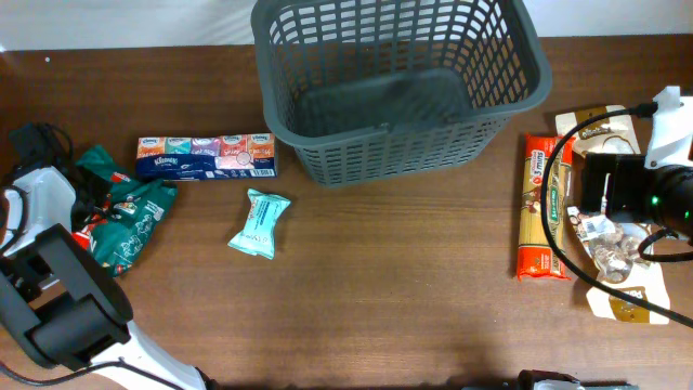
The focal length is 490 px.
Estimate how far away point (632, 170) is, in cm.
48.3
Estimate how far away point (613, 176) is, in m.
0.488
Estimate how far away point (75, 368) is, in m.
0.516
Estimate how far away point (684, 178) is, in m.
0.431
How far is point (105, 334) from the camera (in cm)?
51.1
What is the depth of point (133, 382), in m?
0.580
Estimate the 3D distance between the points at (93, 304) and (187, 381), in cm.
21.5
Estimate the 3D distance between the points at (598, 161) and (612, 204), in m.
0.045
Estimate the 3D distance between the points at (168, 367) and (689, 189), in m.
0.596
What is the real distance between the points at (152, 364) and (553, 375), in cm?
54.5
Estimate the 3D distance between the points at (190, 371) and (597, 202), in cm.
56.1
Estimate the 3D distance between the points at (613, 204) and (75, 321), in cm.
55.0
